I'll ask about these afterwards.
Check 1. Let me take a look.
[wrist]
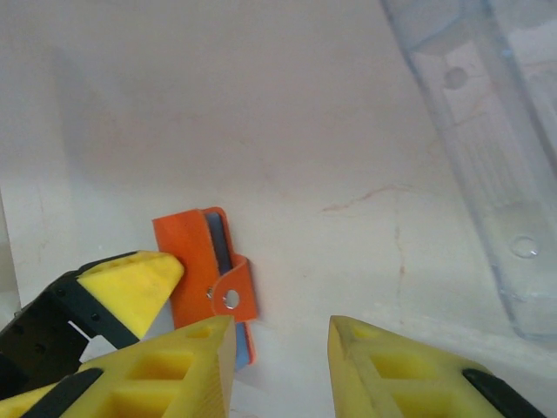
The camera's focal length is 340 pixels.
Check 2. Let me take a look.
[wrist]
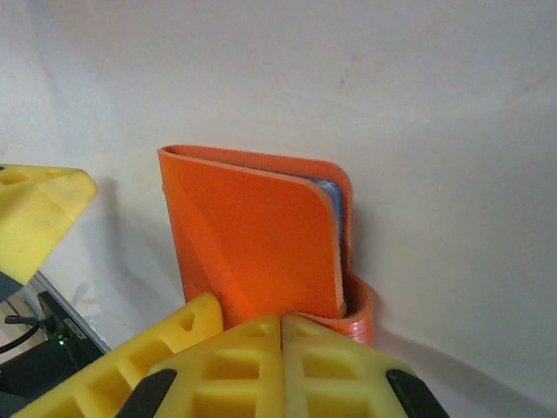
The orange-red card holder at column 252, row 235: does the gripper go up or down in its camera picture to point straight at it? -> Up
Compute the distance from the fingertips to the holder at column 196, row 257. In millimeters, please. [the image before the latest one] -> 125 mm
